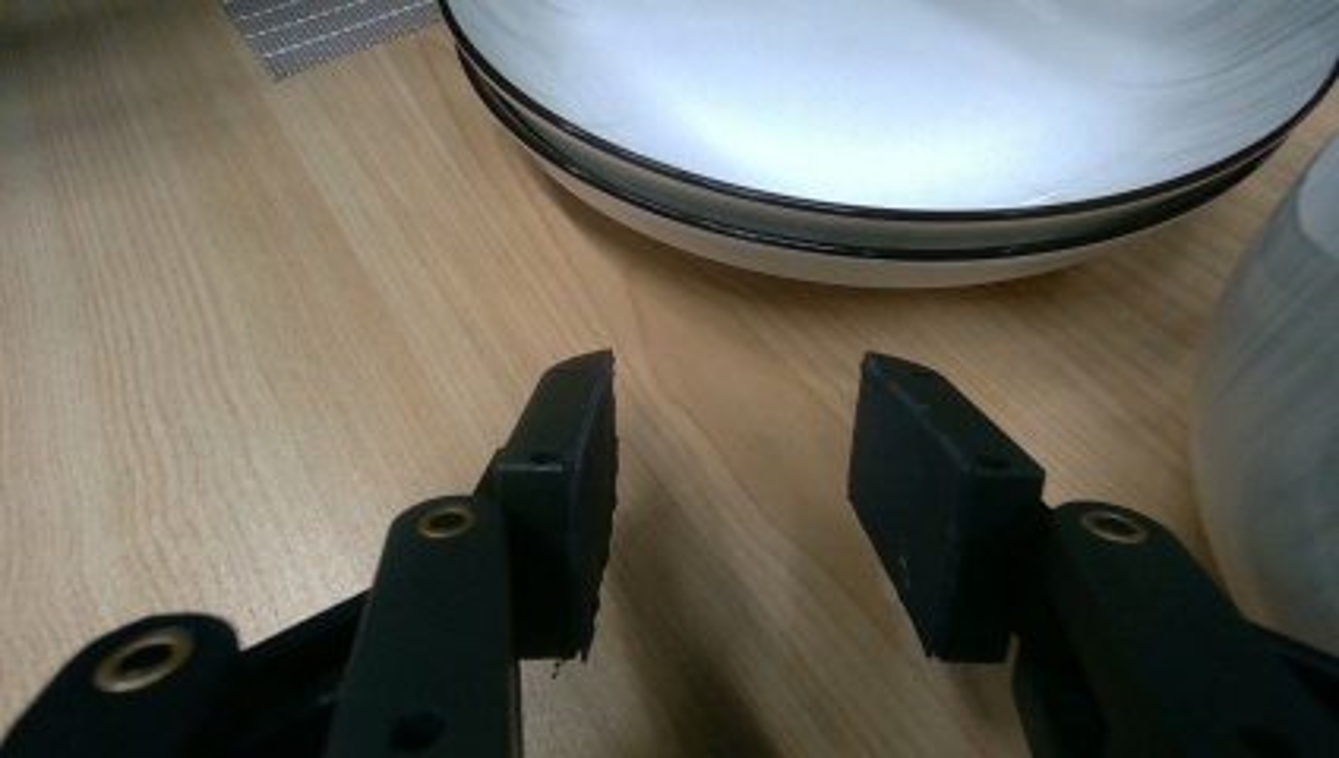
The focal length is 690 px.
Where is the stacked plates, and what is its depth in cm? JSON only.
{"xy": [885, 143], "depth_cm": 15.2}
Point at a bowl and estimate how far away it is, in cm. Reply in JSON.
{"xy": [1277, 412], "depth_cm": 6.8}
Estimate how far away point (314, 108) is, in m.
0.181
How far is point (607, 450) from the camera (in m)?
0.089
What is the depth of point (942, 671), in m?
0.100
